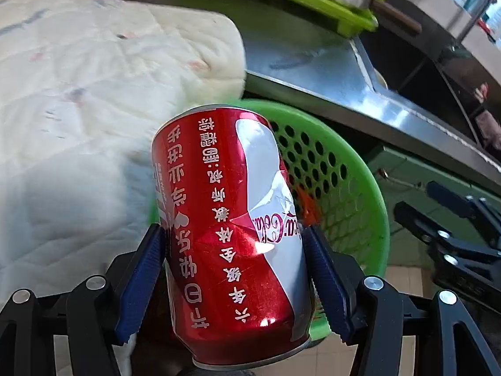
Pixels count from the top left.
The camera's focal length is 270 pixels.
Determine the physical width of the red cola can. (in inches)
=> 2.0 in
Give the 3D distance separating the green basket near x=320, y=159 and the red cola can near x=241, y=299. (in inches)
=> 12.0 in
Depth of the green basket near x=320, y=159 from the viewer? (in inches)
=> 14.3 in
